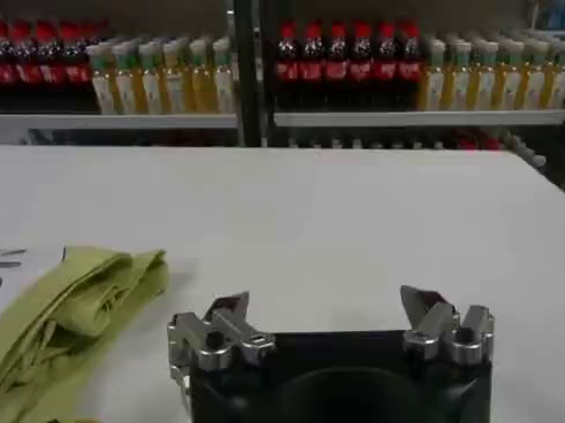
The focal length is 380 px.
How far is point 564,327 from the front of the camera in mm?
281

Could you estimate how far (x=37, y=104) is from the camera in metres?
1.234

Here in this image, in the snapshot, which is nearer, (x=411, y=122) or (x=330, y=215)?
(x=330, y=215)

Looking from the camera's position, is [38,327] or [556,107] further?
[556,107]

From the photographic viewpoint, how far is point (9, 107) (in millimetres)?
1241

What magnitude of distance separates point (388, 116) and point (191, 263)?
895 mm

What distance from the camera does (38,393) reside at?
25.8 cm

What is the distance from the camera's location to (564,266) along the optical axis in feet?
1.145

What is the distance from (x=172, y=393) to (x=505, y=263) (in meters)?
0.319

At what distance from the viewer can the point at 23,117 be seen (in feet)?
3.932

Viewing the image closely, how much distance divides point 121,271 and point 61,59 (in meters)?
1.101

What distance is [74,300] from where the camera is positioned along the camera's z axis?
0.287 metres

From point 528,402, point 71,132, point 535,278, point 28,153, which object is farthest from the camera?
point 71,132

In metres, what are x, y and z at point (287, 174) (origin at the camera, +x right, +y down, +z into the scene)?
(0.008, -0.056, 0.580)

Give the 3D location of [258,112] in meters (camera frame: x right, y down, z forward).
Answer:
(-0.065, -0.276, 1.077)

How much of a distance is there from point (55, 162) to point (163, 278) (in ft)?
1.389

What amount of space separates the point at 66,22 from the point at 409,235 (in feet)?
4.867

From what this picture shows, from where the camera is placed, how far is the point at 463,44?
1045 mm

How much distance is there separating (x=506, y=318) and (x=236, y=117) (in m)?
0.993

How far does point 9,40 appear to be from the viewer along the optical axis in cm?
118.2

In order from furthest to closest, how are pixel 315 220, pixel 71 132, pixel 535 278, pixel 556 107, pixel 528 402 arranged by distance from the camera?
1. pixel 71 132
2. pixel 556 107
3. pixel 315 220
4. pixel 535 278
5. pixel 528 402

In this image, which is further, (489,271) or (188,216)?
(188,216)

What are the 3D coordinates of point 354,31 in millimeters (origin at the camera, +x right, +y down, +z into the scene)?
(208, -513, 1079)
